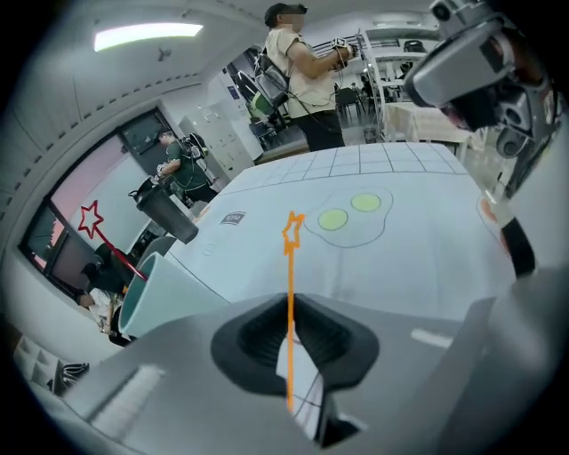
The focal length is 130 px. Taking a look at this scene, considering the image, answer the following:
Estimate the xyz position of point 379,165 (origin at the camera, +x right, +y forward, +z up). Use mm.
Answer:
(200, 243, 133)

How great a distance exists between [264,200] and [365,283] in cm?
28.1

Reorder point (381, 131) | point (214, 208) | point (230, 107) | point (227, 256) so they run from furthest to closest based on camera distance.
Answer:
point (230, 107) → point (381, 131) → point (214, 208) → point (227, 256)

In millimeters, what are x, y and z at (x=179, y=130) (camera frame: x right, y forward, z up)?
(-2089, 1816, 1871)

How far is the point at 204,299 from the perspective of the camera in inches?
4.40

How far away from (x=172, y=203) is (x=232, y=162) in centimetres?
268.0

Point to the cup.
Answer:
(147, 289)

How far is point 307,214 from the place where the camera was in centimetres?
23.3

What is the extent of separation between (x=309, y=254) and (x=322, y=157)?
1.058ft

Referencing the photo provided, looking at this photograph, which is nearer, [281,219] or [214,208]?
[281,219]

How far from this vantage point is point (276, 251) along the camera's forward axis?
0.208 metres

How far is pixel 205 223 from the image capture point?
1.302 ft

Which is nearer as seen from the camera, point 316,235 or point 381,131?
point 316,235

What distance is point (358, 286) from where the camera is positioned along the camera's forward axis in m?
0.127

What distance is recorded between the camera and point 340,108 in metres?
3.132

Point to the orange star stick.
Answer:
(291, 259)

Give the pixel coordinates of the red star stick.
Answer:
(90,219)

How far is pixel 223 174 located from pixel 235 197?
8.187 ft

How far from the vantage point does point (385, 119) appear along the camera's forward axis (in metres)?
1.162

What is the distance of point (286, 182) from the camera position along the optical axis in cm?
35.0
